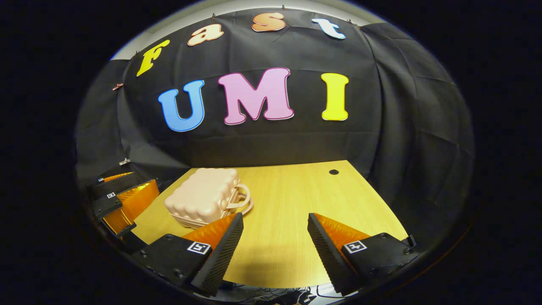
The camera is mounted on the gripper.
viewer distance to the point at <319, 142> (m) = 0.74
viewer distance to the point at <385, 140> (m) = 0.64
measured distance the point at <193, 84> to the point at <307, 106> (m) = 0.62
extra camera distance the point at <226, 151> compared to the point at <307, 106> (m) = 0.15
spatial distance the point at <385, 140> to the point at <226, 151> (m) = 1.02
farther from lens, the point at <193, 84> or the point at <184, 135> = point at <184, 135>
the point at <195, 165> distance from viewpoint (m) = 0.86
